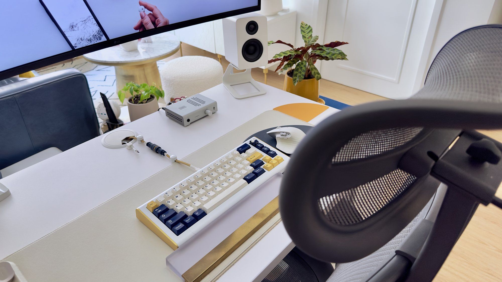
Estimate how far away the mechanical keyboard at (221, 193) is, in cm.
62.9
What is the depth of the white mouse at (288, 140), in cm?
79.8
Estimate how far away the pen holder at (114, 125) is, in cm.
120.3
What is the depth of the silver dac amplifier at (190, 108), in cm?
95.8
